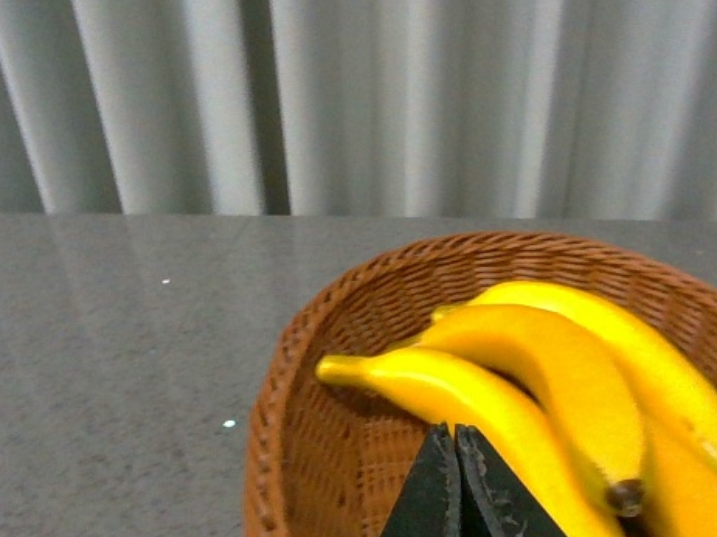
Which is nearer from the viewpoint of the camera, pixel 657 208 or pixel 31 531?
pixel 31 531

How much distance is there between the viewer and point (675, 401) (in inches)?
11.66

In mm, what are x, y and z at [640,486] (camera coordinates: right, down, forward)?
(98, 76, 206)

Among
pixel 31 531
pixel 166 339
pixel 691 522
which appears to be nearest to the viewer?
pixel 691 522

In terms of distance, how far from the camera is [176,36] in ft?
1.95

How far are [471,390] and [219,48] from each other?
0.41 meters

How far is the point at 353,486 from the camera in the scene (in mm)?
297

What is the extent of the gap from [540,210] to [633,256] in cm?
25.0

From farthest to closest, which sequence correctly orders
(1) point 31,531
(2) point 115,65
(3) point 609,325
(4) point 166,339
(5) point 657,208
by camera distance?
(5) point 657,208
(2) point 115,65
(4) point 166,339
(3) point 609,325
(1) point 31,531

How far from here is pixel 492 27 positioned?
569 millimetres

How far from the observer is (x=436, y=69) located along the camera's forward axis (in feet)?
1.86

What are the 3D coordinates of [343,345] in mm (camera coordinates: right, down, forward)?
(-8, 45, 359)

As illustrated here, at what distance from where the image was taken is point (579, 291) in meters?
0.38

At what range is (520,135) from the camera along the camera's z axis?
0.60m

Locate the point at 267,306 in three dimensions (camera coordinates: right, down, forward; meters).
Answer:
(-0.069, 0.029, 0.474)

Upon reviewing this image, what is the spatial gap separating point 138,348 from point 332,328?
0.16m

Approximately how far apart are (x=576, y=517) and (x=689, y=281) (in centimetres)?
19.5

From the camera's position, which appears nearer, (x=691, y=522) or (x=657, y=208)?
(x=691, y=522)

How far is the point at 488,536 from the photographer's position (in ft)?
0.23

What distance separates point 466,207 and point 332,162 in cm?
14.8

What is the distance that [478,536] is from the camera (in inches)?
2.96

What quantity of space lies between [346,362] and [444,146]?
345 mm
